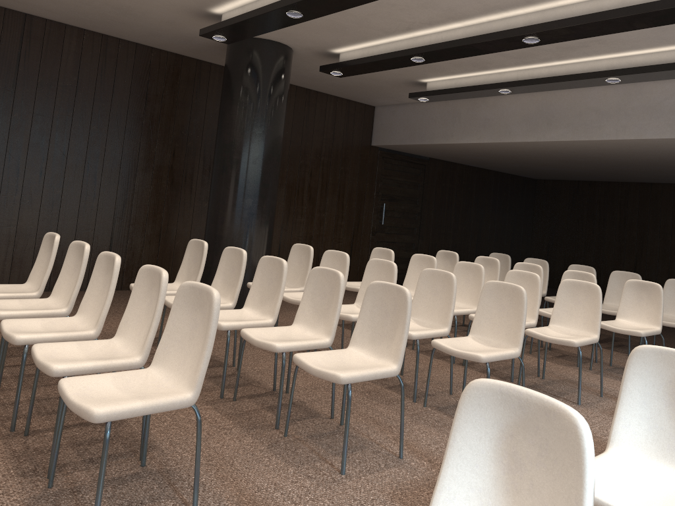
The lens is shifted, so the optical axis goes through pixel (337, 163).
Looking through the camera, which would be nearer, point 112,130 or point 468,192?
point 112,130

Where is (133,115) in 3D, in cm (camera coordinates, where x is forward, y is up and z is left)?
(739, 62, 261)

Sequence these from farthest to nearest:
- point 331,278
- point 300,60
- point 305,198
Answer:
point 305,198
point 300,60
point 331,278

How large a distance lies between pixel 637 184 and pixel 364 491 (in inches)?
436

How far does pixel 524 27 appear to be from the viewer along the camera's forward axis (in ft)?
16.0

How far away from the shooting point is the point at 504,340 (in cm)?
405

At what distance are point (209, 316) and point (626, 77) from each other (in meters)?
5.08

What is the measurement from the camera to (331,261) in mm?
5631

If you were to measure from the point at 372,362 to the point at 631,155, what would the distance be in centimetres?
634

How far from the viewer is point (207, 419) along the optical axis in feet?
11.1

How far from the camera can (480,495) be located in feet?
4.89

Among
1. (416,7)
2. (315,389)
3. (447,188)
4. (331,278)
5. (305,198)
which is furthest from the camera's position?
(447,188)

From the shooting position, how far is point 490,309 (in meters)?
4.22

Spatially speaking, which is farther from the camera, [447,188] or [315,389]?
[447,188]

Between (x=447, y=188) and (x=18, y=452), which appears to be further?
(x=447, y=188)

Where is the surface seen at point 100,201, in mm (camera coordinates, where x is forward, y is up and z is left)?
(7128, -471, 2924)

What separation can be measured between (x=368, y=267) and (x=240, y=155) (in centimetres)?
217

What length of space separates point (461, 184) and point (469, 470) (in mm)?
10526

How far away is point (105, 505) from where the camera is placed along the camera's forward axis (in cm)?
237

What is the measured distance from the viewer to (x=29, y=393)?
3510 millimetres

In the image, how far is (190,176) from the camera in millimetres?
7901

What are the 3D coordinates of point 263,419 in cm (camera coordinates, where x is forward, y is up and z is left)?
(348, -154, 45)

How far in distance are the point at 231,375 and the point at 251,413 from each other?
0.77 m
